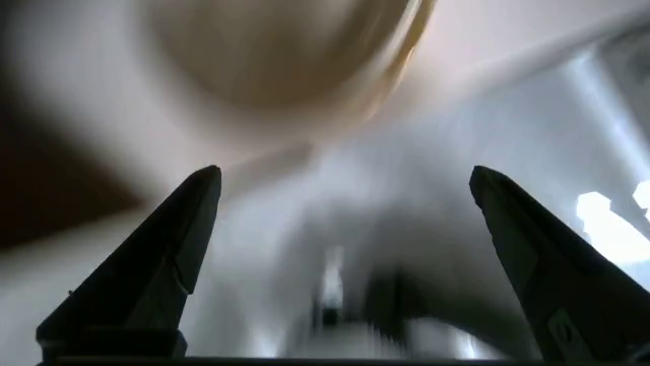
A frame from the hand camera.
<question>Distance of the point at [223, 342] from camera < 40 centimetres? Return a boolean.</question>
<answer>false</answer>
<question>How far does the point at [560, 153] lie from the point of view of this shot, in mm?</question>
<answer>Approximately 524 millimetres.</answer>
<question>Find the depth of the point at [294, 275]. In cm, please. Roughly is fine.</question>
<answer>That's 80 centimetres.</answer>
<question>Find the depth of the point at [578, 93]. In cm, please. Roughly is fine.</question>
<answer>Estimated at 49 centimetres.</answer>
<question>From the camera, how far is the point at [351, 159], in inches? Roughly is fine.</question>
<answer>The depth is 26 inches.</answer>
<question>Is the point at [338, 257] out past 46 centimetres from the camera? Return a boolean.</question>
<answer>true</answer>
